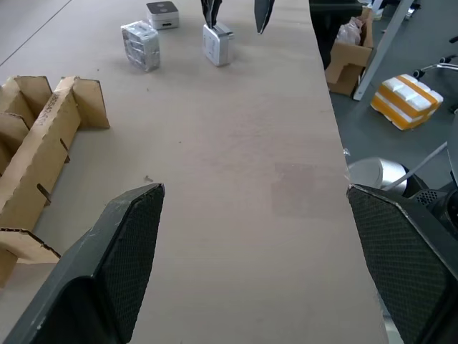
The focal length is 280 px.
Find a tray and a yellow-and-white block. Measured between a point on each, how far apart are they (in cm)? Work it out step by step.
Tray: at (43, 143), depth ≈ 20.2 cm
Yellow-and-white block: at (407, 102), depth ≈ 138.6 cm
Offset in the image plane ≈ 106.7 cm
Depth offset = 138.6 - 20.2 = 118.4 cm
Distance = √(offset in the image plane² + depth offset²) = √(106.7² + 118.4²) = 159.4 cm
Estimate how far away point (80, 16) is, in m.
0.398
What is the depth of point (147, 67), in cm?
32.4
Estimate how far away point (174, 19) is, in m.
0.387
